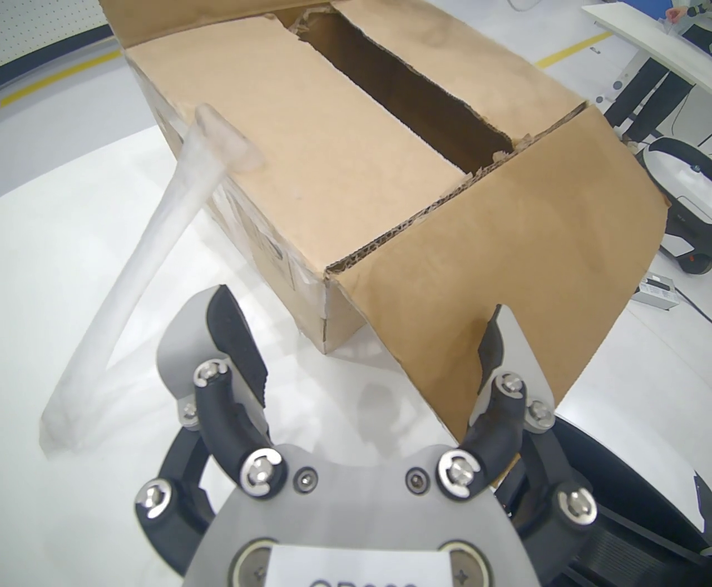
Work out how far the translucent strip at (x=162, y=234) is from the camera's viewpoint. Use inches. Approximately 5.5 in.
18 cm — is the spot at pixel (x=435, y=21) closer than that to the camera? No.
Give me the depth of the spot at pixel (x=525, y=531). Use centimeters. Approximately 6.1 cm.
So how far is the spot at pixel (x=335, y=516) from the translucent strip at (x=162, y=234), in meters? Approximately 0.156 m.
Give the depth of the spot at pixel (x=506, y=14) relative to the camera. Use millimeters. Approximately 2447 mm.
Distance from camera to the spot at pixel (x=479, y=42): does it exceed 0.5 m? No.
